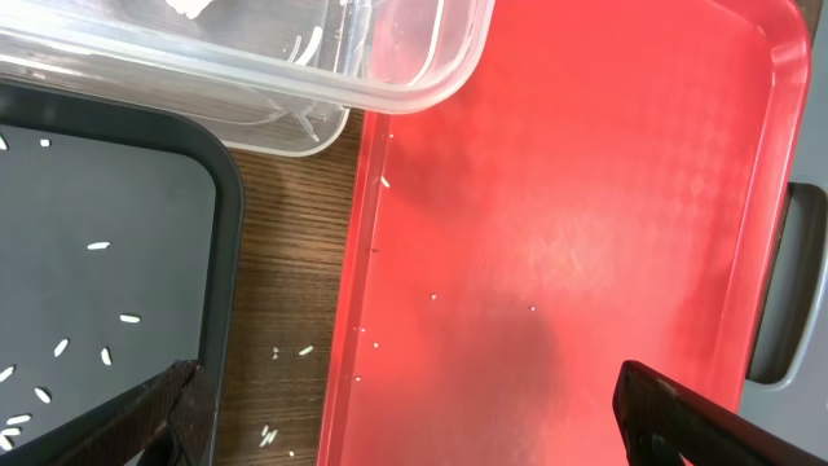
left or right of the jaws: the red tray at 567,198
[1] right
[2] left

[1] right

Tell me the end-effector-frame translation to the black tray at 127,181.
[1] left by 10.5 cm, down by 2.2 cm, forward by 7.5 cm
[2] left by 10.5 cm, up by 2.2 cm, forward by 7.5 cm
[3] right by 10.5 cm, up by 2.2 cm, forward by 7.5 cm
[4] right by 10.5 cm, down by 2.2 cm, forward by 7.5 cm

[2] left by 10.5 cm, up by 2.2 cm, forward by 7.5 cm

Give me the depth of the red tray at 567,198.
[1] 23.1 cm
[2] 37.3 cm

[1] 23.1 cm

